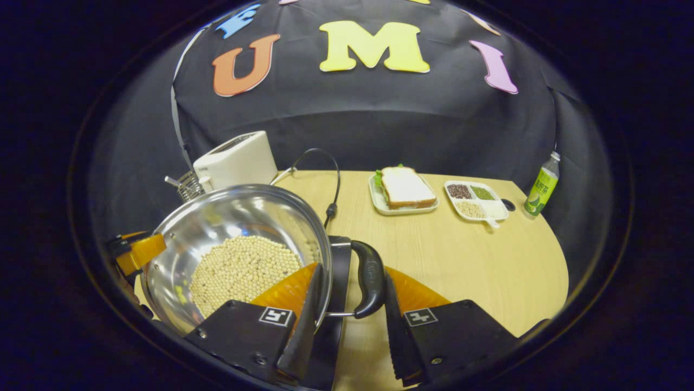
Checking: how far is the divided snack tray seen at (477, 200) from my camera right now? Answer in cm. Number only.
35.0
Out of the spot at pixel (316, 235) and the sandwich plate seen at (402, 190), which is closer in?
spot at pixel (316, 235)
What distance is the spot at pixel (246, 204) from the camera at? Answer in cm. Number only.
22.5
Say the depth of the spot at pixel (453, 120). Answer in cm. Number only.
46.8
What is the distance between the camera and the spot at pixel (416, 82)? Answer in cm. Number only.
40.8
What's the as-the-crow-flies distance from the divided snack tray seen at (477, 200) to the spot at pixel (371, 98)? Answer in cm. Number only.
45.7
